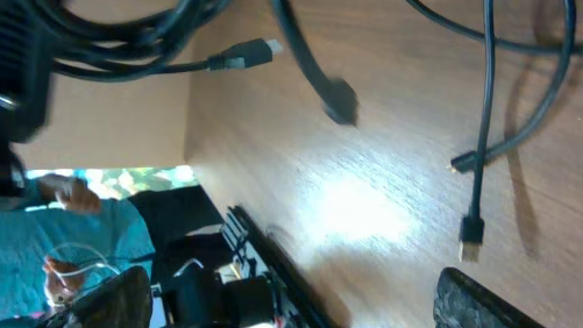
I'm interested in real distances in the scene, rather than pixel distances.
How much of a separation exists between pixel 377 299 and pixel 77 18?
35.3cm

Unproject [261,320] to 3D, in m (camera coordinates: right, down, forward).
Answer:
(-0.038, 0.198, 0.481)

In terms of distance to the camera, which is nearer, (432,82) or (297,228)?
(432,82)

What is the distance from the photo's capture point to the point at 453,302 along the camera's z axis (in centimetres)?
8.6

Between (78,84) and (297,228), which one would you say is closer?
(297,228)

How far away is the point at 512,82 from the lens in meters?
0.261

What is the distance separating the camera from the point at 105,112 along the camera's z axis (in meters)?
0.844

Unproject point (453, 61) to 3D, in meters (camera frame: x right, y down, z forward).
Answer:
(0.130, -0.083, 0.300)

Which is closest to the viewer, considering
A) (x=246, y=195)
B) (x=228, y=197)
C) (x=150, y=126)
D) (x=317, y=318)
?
(x=317, y=318)

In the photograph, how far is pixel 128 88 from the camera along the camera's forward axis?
84.9 centimetres

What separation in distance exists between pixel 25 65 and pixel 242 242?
1.612 ft

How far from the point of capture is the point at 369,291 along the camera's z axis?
1.296ft

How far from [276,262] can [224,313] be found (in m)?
0.126

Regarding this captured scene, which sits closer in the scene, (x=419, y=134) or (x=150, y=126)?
(x=419, y=134)

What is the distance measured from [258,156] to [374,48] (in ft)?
0.933

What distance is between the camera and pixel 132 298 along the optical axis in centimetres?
8.8

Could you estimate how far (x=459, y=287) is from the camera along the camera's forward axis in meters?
0.084

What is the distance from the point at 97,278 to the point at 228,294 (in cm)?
56.8

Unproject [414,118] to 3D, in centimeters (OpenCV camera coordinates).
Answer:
(11.0, -4.1, 33.6)

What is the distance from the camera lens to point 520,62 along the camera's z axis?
256mm

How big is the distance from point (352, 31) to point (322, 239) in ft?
0.795

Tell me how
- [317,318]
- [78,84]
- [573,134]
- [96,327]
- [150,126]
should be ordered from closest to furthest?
[96,327] → [573,134] → [317,318] → [78,84] → [150,126]

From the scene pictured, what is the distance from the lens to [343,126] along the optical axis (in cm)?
42.2
